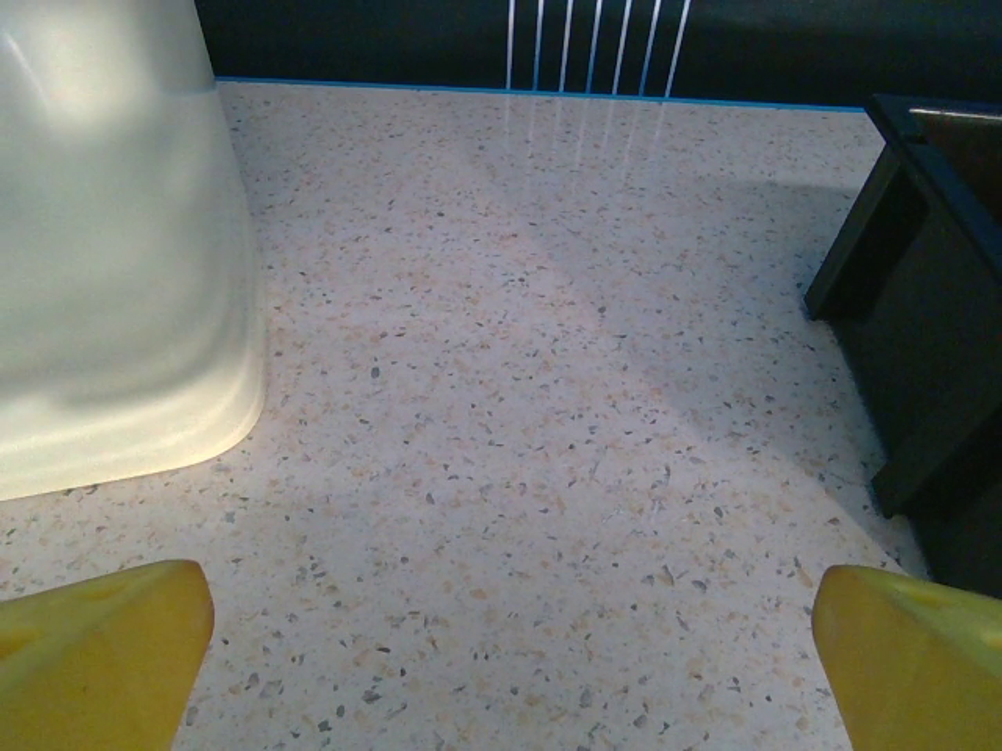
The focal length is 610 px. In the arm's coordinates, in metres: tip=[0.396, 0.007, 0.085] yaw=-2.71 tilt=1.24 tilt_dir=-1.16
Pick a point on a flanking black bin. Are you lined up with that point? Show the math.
Flanking black bin: at (905, 288)
Going straight down, the gripper lands at: (492, 730)
Gap right in the image ≈ 0.131 m
Gap up in the image ≈ 0.120 m
Image right, in the arm's axes = (cos(yaw), sin(yaw)) = (cos(-2.71), sin(-2.71)) = (-0.908, -0.418)
Image up, in the arm's axes = (-sin(yaw), cos(yaw)) = (0.418, -0.908)
Move = gap right × image right + gap up × image up = 0.131 × (-0.908, -0.418) + 0.120 × (0.418, -0.908) = (-0.069, -0.164) m
New position = tip + move = (0.396, 0.007) + (-0.069, -0.164) = (0.327, -0.157) m
Length of the move = √((-0.069)² + (-0.164)²) = 0.178 m
Lined up (within 0.02 m)? 0.178 ≥ 0.02, so no
